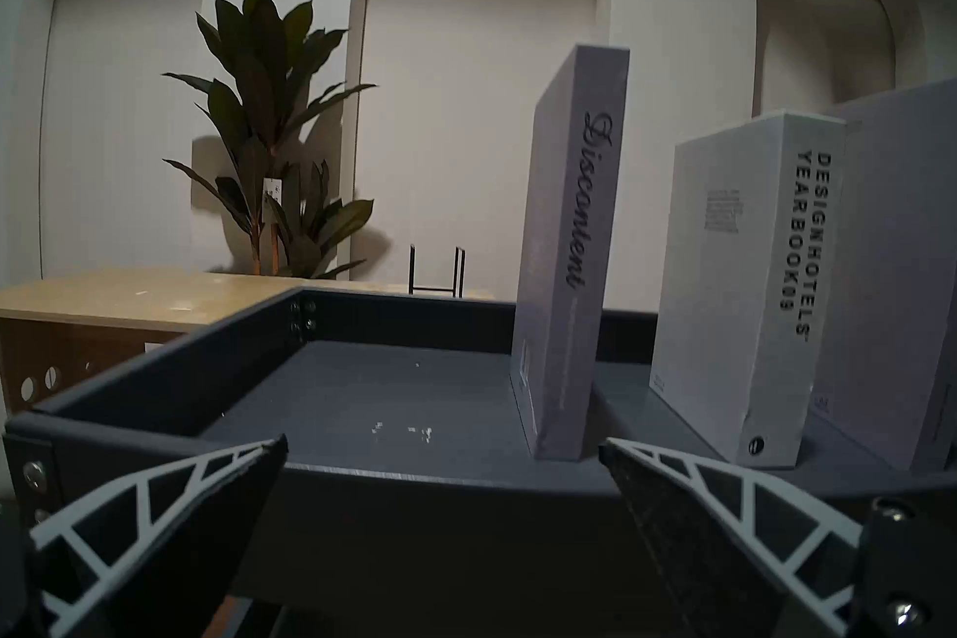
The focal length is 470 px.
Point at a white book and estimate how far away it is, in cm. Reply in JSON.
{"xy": [754, 206], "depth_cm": 27.9}
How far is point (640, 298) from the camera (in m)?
1.53
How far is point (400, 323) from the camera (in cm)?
49.4
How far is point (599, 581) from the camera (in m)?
0.16
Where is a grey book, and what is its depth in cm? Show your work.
Location: (575, 148)
Opposite edges: (546, 458), (586, 45)
Apparent span = √((586 - 546)² + (458 - 45)²) = 415 px
Real span ≈ 23.7 cm
Distance from the camera = focal length × real span / apparent span = 470 × 23.7 / 415 = 26.8 cm
